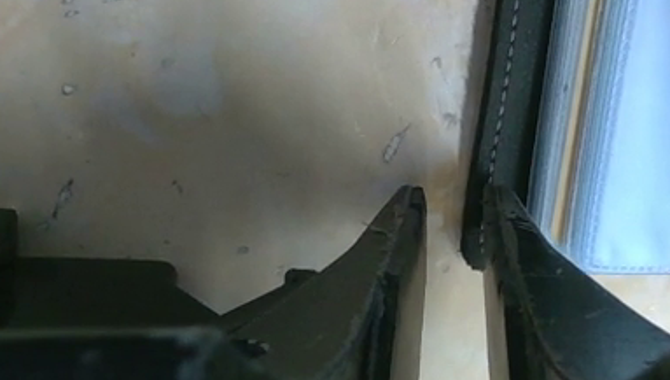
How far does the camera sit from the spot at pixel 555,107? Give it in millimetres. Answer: Maybe 138 millimetres.
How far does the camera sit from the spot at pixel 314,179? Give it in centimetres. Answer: About 15.1 centimetres.
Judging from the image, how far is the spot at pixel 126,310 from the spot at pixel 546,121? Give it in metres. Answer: roughly 0.082 metres
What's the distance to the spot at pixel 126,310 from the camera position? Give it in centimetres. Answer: The camera is 13.9 centimetres from the spot at pixel 126,310.
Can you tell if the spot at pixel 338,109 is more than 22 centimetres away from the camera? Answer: no
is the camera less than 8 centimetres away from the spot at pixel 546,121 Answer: no
